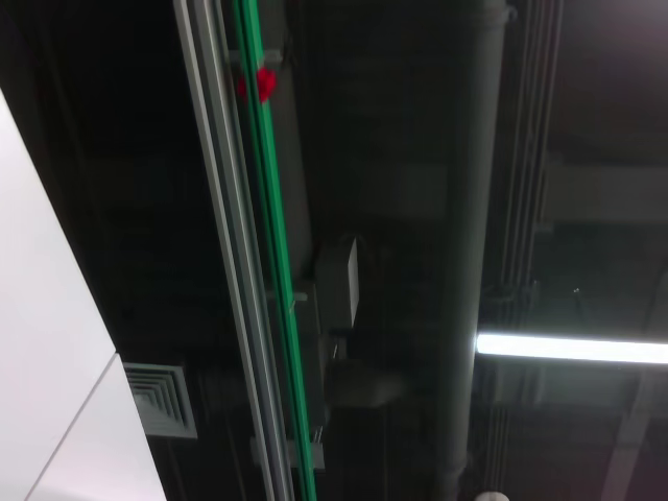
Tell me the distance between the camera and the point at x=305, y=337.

2.77 metres

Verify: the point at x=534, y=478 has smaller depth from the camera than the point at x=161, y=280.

No

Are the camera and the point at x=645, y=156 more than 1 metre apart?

Yes

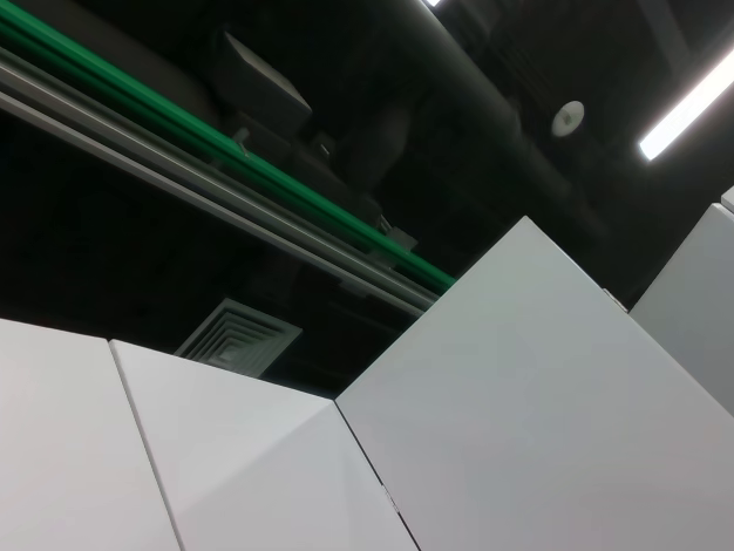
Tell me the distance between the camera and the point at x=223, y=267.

2.91 metres

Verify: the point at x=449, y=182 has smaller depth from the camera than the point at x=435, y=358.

No

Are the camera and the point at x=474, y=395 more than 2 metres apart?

No

